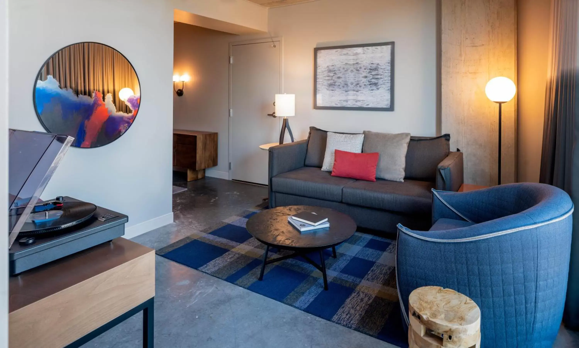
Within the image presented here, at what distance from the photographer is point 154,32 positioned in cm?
333

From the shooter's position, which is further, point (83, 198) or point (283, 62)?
point (283, 62)

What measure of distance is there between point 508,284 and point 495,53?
2684mm

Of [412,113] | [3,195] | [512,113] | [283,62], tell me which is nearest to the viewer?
[3,195]

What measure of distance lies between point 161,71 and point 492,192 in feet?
9.30

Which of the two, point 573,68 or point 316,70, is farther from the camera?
point 316,70

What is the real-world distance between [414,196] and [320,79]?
6.97 ft

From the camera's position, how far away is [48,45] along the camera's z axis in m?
2.58

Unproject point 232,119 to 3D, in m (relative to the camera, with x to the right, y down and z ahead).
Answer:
(-0.83, -0.80, 5.54)

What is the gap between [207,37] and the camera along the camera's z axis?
221 inches

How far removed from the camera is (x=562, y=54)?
2.06 m

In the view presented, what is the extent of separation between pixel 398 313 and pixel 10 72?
2837 millimetres

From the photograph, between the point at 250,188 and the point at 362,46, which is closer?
the point at 362,46

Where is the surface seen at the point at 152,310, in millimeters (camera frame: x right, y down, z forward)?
(-432, 429, 1192)

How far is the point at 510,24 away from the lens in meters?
3.42

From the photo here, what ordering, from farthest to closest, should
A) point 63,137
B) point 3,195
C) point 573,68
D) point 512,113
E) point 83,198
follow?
point 512,113, point 83,198, point 573,68, point 63,137, point 3,195

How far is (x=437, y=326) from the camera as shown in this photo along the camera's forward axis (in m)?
1.00

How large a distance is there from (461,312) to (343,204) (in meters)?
2.48

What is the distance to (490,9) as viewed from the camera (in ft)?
11.4

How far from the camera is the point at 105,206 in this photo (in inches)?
121

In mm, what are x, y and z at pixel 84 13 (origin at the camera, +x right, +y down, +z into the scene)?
(-1504, -1176, 2773)

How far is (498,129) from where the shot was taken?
3559mm

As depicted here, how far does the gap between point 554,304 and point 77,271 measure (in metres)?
1.79
